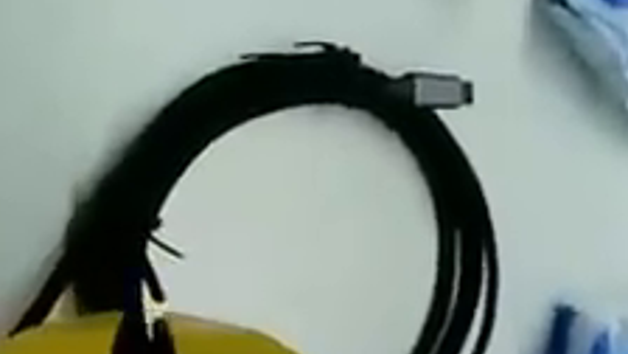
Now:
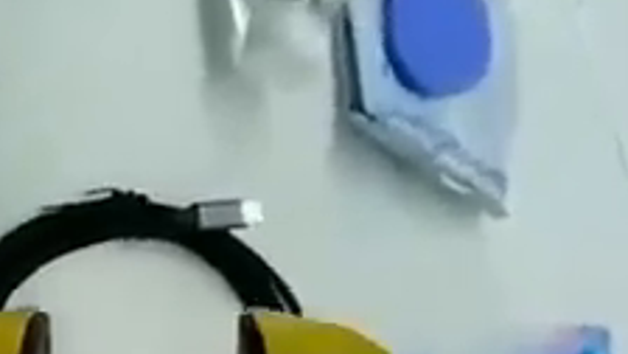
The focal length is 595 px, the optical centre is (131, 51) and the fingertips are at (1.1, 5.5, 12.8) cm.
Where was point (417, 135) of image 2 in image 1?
[613, 40]
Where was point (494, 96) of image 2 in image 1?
out of view
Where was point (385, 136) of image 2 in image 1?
[583, 35]
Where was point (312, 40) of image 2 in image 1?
out of view
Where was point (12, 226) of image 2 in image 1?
[198, 76]
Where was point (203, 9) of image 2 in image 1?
out of view
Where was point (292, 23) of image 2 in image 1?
out of view
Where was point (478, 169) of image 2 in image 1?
out of view
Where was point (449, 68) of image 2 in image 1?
out of view
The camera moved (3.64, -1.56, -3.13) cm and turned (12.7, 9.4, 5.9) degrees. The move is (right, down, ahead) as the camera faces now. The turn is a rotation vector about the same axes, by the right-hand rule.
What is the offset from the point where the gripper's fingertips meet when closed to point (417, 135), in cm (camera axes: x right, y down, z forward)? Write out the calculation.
Match in image 1: (613, 40)
Lens distortion: too large to triangulate
Depth ≈ 24.4 cm
Right of the camera ≈ 12.8 cm
Down from the camera ≈ 3.7 cm
From the fingertips = (right, down, depth) - fingertips = (12.8, 3.7, 24.4) - (1.1, 5.5, 12.8) = (11.7, -1.8, 11.6) cm
Between the fingers? no
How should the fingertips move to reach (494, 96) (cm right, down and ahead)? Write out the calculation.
Match in image 1: out of view, so can't triangulate
Depth ≈ 28.8 cm
Right of the camera ≈ 20.3 cm
Down from the camera ≈ 2.5 cm
From the fingertips = (right, down, depth) - fingertips = (20.3, 2.5, 28.8) - (1.1, 5.5, 12.8) = (19.2, -3.0, 16.0) cm
Between the fingers? no
